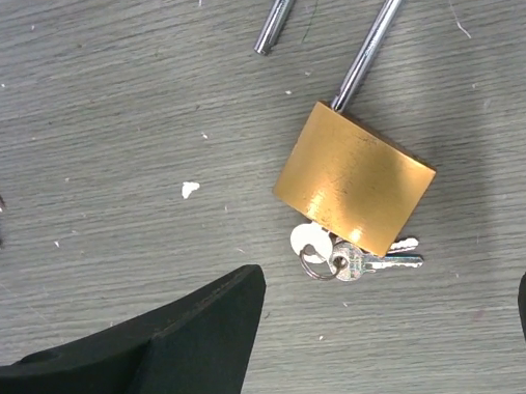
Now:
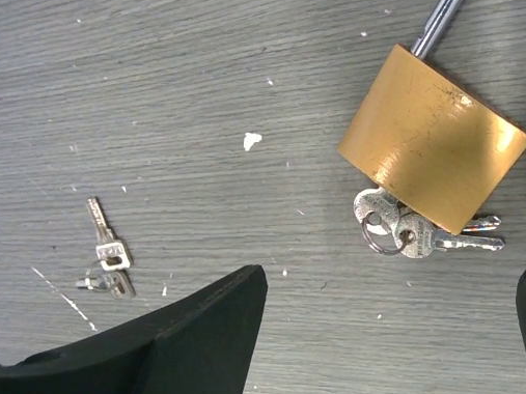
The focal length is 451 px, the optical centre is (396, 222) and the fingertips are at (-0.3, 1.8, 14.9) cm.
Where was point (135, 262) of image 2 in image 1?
[70, 315]
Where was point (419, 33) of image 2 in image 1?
[336, 91]
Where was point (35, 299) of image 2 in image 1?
out of view
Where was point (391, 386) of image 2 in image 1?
out of view
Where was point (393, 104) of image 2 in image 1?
[319, 150]
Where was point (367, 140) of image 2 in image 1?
[299, 182]
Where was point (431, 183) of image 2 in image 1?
[356, 214]
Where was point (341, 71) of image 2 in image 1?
[270, 123]
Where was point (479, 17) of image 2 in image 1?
[385, 76]
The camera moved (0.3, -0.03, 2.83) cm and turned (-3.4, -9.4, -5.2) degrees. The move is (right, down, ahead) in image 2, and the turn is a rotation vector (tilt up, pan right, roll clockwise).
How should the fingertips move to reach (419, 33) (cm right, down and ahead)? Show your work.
In image 1: (336, 91)
Lens distortion: small
Corrected for the turn = (336, 91) rotated by (3.4, 9.4, 5.2) degrees = (423, 61)
Parallax in y = 61 - 33 = 28 px
Pixels from centre = 61 - 222 = -161 px
Depth = (focal length × move down - pixels from centre × move ahead) / parallax = (451 × (-0.03) - (-161) × 2.83) / 28 = (-13.53 - (-455.63)) / 28 = 442.1 / 28 = 15.8 cm
Right of the camera = (x - centre x) × depth / focal length = (419 - 396) × 15.8 / 451 = 0.8 cm
Down from the camera = (y - centre y) × depth / focal length = (33 - 222) × 15.8 / 451 = -6.6 cm
From the fingertips = (right, down, depth) - fingertips = (0.8, -6.6, 15.8) - (-0.3, 1.8, 14.9) = (1.1, -8.4, 0.9) cm
Between the fingers? no
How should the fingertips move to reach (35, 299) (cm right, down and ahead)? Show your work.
In image 1: out of view, so can't triangulate
Depth ≈ 27.7 cm
Right of the camera ≈ -22.5 cm
Down from the camera ≈ 4.8 cm
From the fingertips = (right, down, depth) - fingertips = (-22.5, 4.8, 27.7) - (-0.3, 1.8, 14.9) = (-22.2, 3.0, 12.8) cm
Between the fingers? no
